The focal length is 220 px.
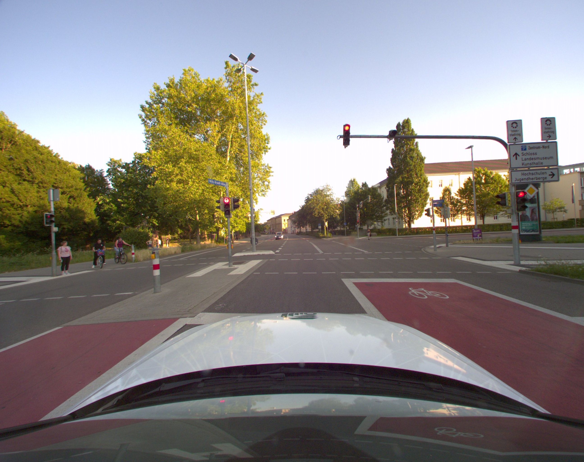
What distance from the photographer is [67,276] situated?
1107 centimetres

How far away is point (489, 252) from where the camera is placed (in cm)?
1257

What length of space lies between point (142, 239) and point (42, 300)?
28.7 metres

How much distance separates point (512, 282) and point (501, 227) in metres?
40.3

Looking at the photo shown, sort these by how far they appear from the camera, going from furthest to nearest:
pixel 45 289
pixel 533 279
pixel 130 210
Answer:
pixel 130 210 > pixel 45 289 > pixel 533 279

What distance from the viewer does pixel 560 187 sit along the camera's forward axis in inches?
1894

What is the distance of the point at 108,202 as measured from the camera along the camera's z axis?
3987 cm

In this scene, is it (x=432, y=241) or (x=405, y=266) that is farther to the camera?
(x=432, y=241)

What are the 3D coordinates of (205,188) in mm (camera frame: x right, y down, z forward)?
(-11336, -5093, 27294)

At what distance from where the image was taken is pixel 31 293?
7.29 meters

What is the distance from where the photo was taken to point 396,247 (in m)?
18.5

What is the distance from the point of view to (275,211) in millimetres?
41938

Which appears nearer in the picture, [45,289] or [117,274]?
[45,289]

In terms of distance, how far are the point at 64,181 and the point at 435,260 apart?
4005cm

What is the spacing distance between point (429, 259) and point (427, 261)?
59 cm

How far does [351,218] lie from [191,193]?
35.0 meters

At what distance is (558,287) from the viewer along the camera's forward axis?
5.64m

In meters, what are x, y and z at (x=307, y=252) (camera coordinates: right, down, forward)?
(0.84, 1.65, 15.82)

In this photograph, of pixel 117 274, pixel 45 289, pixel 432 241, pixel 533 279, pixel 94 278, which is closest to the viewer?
pixel 533 279

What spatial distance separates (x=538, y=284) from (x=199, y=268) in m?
12.2

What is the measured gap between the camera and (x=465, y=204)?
135 ft

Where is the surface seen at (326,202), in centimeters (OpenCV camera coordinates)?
(565, -497, 4085)

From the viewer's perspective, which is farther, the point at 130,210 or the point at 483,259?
the point at 130,210
